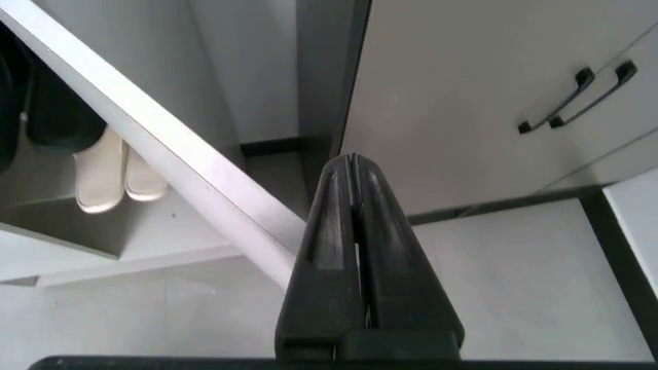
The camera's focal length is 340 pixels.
Estimate the camera's range to pixel (40, 321). In meters, please. Number only.

0.837

Please tell me the depth of pixel (250, 303) as seen from the camera. In meters, please. Number only.

0.881

How far off is pixel (247, 289) from whoever took this picture (meters)? Number only.

0.892

